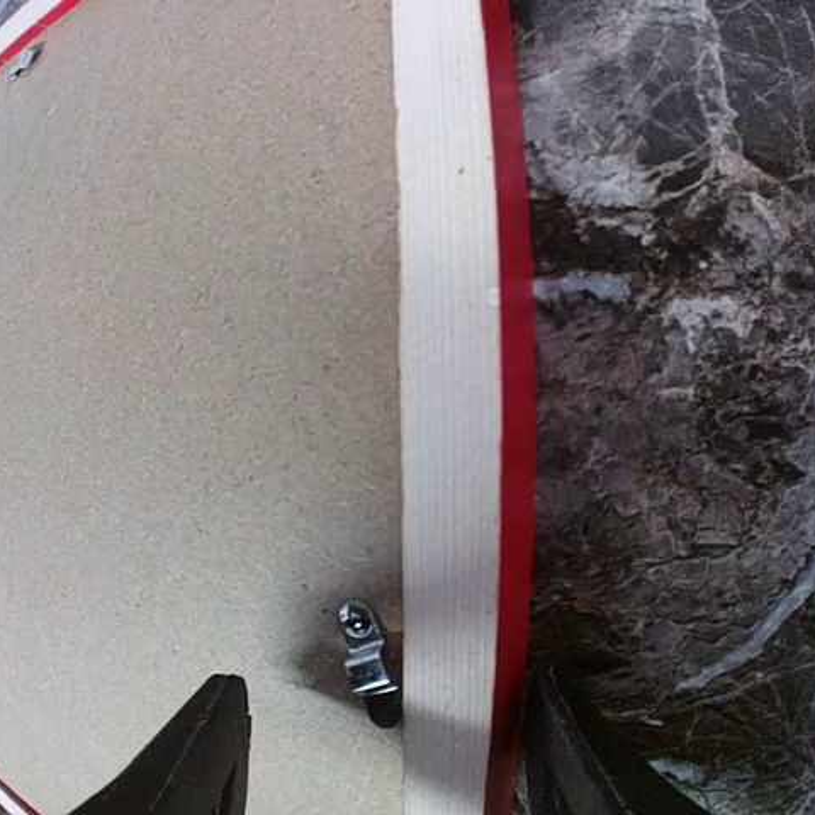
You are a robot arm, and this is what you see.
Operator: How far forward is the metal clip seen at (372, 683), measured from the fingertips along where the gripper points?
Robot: Approximately 0.5 inches.
